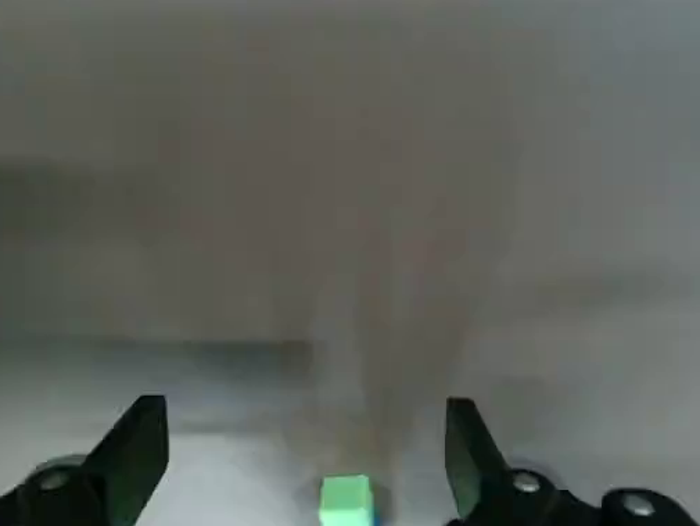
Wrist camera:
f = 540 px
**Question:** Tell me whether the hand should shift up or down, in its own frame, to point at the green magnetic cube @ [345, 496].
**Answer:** down

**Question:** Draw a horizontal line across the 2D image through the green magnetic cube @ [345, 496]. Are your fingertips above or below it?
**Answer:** above

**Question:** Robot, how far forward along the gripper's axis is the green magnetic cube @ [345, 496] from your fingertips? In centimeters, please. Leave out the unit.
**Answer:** 3.1

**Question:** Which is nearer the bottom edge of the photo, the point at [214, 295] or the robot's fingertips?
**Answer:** the robot's fingertips

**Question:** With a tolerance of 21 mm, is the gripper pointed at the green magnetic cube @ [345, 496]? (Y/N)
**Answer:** N

